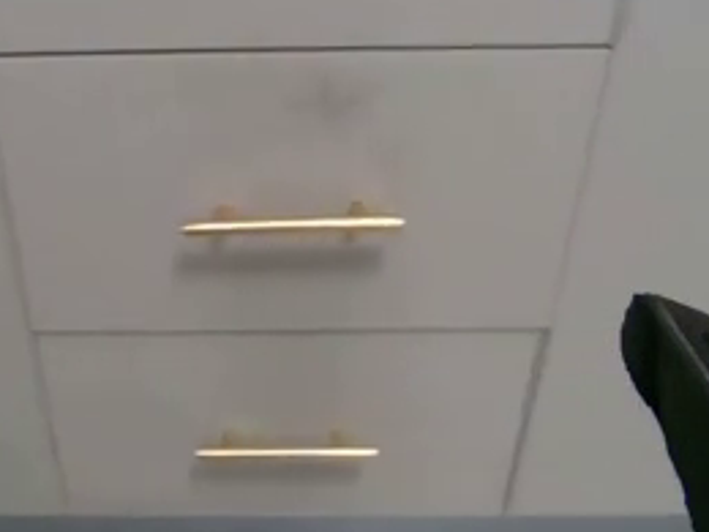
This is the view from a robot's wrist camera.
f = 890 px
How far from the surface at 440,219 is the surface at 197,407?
0.271 m
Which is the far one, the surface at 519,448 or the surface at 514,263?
the surface at 519,448
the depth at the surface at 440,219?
0.683 m
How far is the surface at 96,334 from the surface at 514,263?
0.338 m
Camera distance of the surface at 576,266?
0.722 m
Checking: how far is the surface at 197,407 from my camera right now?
0.771 m
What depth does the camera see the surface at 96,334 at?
0.710 m
